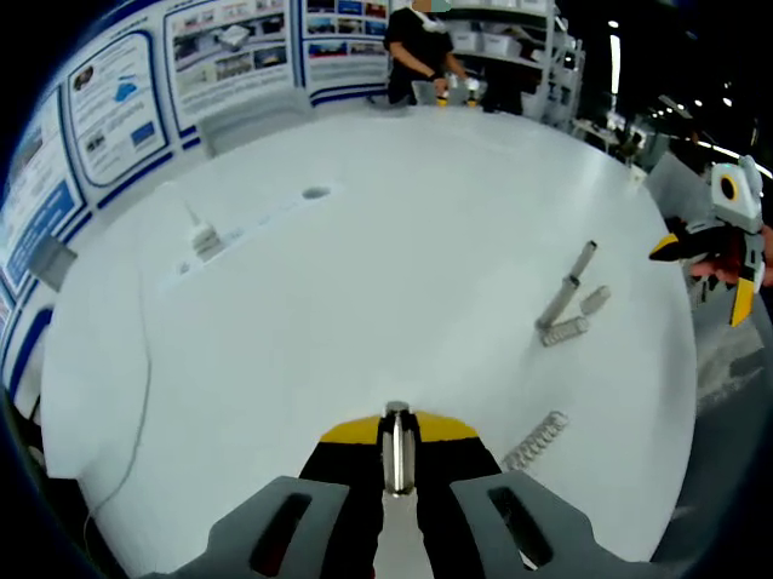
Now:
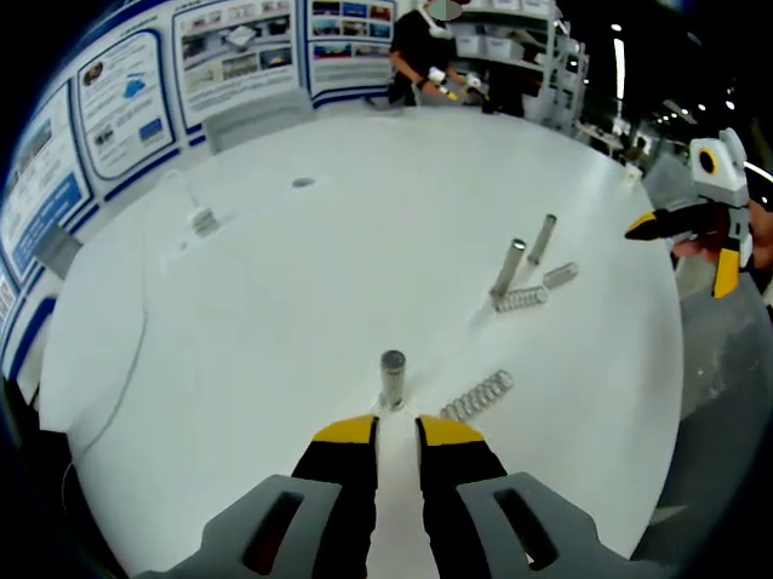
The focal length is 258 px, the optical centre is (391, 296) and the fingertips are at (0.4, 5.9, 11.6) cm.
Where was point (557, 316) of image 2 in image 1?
[596, 345]
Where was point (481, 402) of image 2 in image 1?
[540, 445]
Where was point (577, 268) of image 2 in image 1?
[608, 291]
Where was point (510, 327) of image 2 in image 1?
[557, 361]
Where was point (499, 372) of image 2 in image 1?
[554, 413]
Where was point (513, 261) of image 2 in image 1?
[565, 297]
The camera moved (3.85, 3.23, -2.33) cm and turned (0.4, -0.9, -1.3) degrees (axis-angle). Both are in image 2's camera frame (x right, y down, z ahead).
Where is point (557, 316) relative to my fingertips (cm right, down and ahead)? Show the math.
In image 1: (596, 345)
Lens distortion: too large to triangulate
Depth: about 20.0 cm
Right of the camera: about 15.2 cm
Down from the camera: about 1.8 cm
From the fingertips = (right, down, depth) - fingertips = (15.2, 1.8, 20.0) - (0.4, 5.9, 11.6) = (14.8, -4.1, 8.4) cm
If I closed now, would that point be between the fingertips? no
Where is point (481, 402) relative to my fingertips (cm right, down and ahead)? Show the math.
In image 1: (540, 445)
Lens distortion: too large to triangulate
Depth: about 15.1 cm
Right of the camera: about 5.9 cm
Down from the camera: about 6.9 cm
From the fingertips = (right, down, depth) - fingertips = (5.9, 6.9, 15.1) - (0.4, 5.9, 11.6) = (5.5, 1.0, 3.5) cm
If I closed now, would that point be between the fingertips? no
